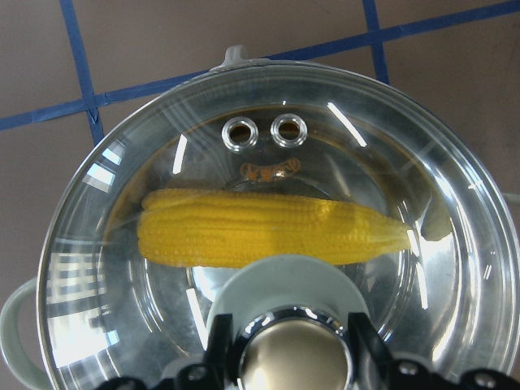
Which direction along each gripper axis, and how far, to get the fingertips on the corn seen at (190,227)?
You'd move 5.5 centimeters to the left, 3.3 centimeters up and 7.1 centimeters forward.
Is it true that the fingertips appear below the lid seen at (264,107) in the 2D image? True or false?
True.
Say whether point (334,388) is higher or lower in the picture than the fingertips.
Point (334,388) is lower in the picture.
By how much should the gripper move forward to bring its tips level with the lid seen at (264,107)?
I'd say 4.4 centimeters.
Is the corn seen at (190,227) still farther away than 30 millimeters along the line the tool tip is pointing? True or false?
true
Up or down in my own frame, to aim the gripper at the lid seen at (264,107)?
In the tool frame, the vertical direction toward the lid seen at (264,107) is up.
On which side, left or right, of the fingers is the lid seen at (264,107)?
Hmm, left.
